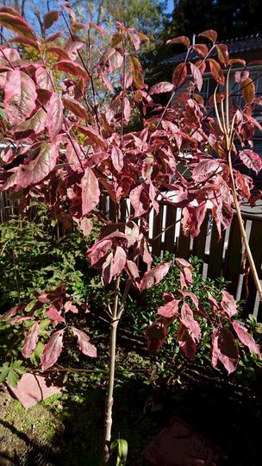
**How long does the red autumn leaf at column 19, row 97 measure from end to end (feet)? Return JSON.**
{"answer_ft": 0.3}

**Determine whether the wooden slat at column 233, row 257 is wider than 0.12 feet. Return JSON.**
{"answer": true}

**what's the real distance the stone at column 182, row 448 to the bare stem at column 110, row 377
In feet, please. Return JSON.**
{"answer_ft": 1.4}

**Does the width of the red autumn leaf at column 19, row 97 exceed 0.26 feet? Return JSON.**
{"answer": false}

